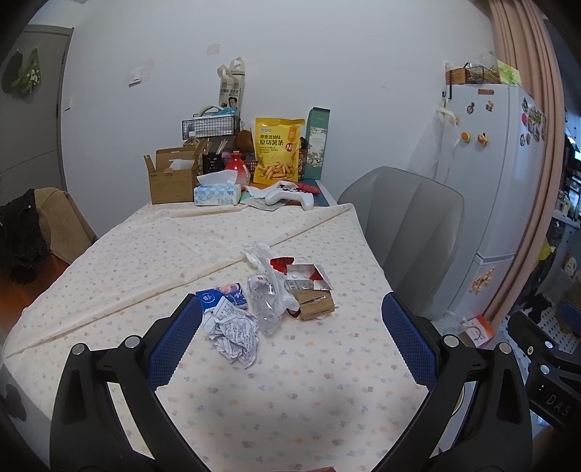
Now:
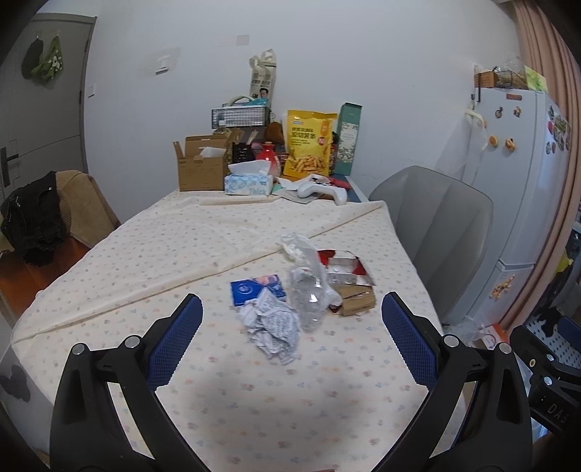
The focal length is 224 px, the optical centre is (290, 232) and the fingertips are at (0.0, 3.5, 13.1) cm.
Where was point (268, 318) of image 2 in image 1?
[225, 324]
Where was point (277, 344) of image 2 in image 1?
[236, 349]
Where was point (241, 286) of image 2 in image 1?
[205, 295]
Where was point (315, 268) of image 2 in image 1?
[270, 276]
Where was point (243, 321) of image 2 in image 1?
[204, 328]
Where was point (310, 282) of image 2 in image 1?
[264, 290]
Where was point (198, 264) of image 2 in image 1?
[167, 276]
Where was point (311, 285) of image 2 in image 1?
[265, 293]
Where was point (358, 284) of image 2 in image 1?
[315, 289]
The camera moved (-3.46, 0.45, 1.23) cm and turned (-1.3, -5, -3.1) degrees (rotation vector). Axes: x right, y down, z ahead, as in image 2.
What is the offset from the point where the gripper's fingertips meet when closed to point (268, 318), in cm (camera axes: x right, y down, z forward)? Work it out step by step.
Match in image 1: (225, 324)
Lens distortion: too large to triangulate
Estimated depth ≈ 23.0 cm
Right of the camera ≈ -2.4 cm
Down from the camera ≈ 9.3 cm
From the fingertips = (right, down, depth) − fingertips = (-2.4, 9.3, 23.0) − (0.0, 3.5, 13.1) = (-2.4, 5.8, 9.9) cm
If I closed now, would that point be between the fingertips? no
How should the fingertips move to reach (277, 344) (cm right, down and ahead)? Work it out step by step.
Match in image 1: (236, 349)
Lens distortion: too large to triangulate
Estimated depth ≈ 22.1 cm
Right of the camera ≈ -1.4 cm
Down from the camera ≈ 12.2 cm
From the fingertips = (right, down, depth) − fingertips = (-1.4, 12.2, 22.1) − (0.0, 3.5, 13.1) = (-1.4, 8.7, 9.0) cm
If I closed now, would that point be between the fingertips? no
